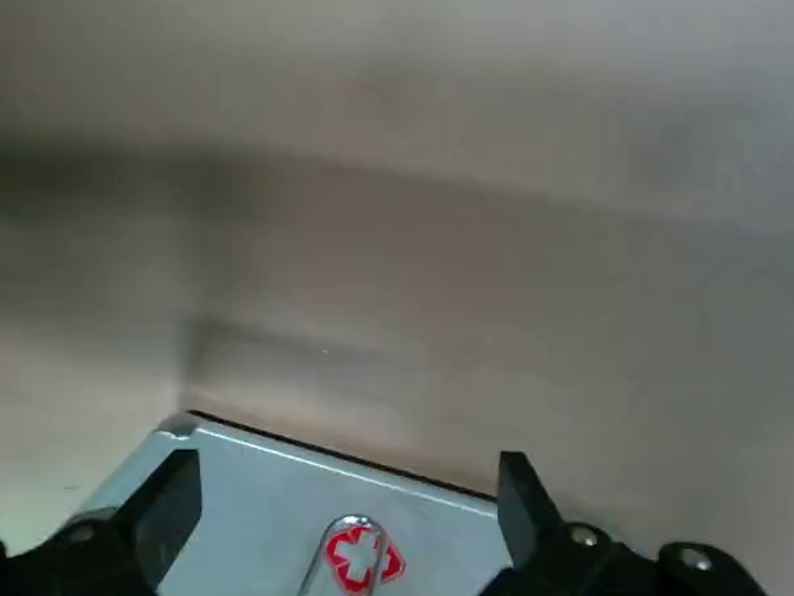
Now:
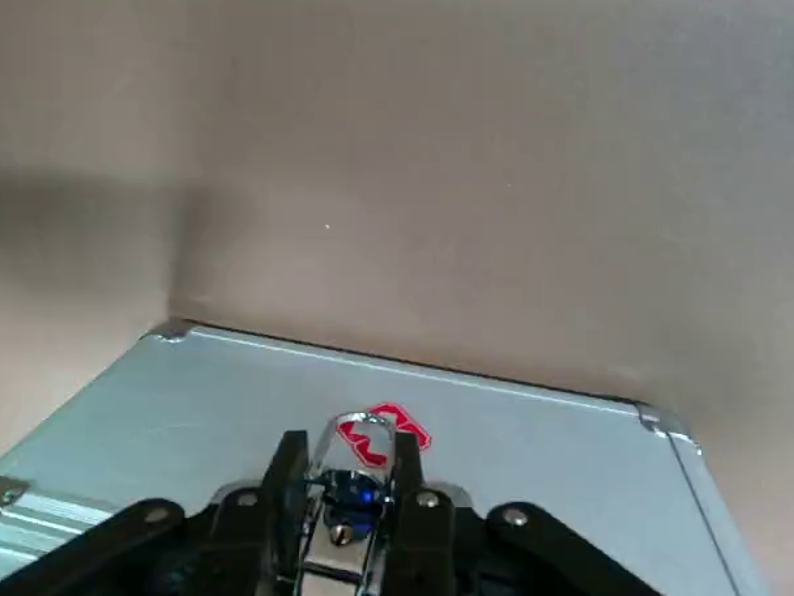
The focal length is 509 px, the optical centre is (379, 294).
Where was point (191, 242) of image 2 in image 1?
[202, 349]
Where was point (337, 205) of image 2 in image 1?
[335, 335]
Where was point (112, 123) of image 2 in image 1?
[137, 245]
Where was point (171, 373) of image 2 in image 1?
hidden
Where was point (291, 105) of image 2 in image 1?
[298, 250]
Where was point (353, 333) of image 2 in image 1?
[345, 440]
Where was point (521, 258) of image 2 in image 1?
[501, 396]
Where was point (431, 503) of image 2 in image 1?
on the gripper
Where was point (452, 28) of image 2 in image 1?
[444, 205]
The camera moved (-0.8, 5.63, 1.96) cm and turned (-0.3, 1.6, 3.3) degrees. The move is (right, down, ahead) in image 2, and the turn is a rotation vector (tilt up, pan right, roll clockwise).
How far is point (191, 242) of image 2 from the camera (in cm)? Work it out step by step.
Same point in image 1: (202, 349)
Lens distortion: small
With the camera's turn undone = (202, 349) rotated by (0.3, -1.6, -3.3) degrees = (189, 357)
Disparity in y = 357 - 242 = 115 px
Pixels from centre = 357 - 294 = 63 px
Depth = (focal length * move down - pixels from centre * move ahead) / disparity = (509 * 5.63 - 63 * 1.96) / 115 = (2865.67 - 123.48) / 115 = 2742.19 / 115 = 23.8 cm
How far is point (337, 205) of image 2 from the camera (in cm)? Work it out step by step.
Same point in image 1: (335, 335)
Lens distortion: small
With the camera's turn undone = (335, 335) rotated by (0.3, -1.6, -3.3) degrees = (323, 335)
Disparity in y = 335 - 205 = 130 px
Pixels from centre = 335 - 294 = 41 px
Depth = (focal length * move down - pixels from centre * move ahead) / disparity = (509 * 5.63 - 41 * 1.96) / 130 = (2865.67 - 80.36) / 130 = 2785.31 / 130 = 21.4 cm
